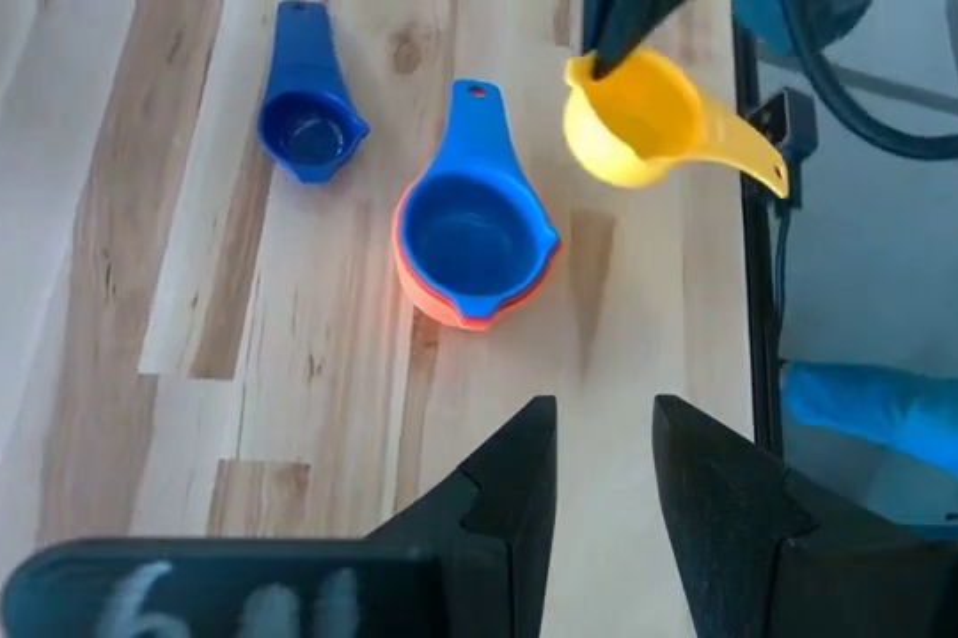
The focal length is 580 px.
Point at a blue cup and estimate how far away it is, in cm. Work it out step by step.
Pixel: (313, 126)
Edges: (261, 107), (342, 78)
Size in the image = sqrt((342 - 261)^2 + (107 - 78)^2) = 86 px
Actual size: about 4.8 cm
Depth = focal length * actual size / size in the image = 580 * 4.8 / 86 = 32.4 cm
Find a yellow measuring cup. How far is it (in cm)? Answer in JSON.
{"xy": [644, 123], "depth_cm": 29.8}
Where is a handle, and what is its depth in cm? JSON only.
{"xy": [735, 144], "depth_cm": 30.2}
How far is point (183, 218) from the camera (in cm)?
31.1
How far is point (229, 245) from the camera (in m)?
0.315
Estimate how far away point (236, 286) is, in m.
0.311
